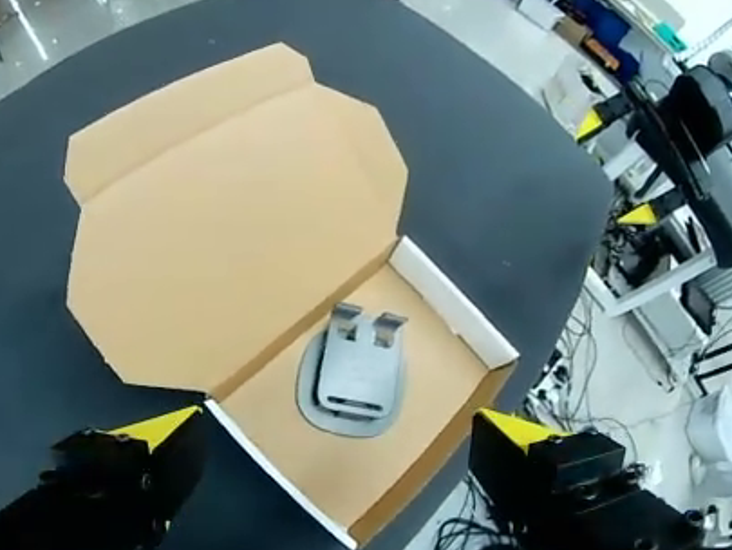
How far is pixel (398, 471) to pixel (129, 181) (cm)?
About 27.3 cm.

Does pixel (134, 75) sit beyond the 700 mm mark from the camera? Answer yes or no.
no

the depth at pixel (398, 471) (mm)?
Around 265 mm.

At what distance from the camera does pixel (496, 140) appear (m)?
Approximately 0.468 m.

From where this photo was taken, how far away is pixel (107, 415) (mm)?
It's roughly 220 mm from the lens.

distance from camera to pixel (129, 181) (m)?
The depth is 0.186 m.

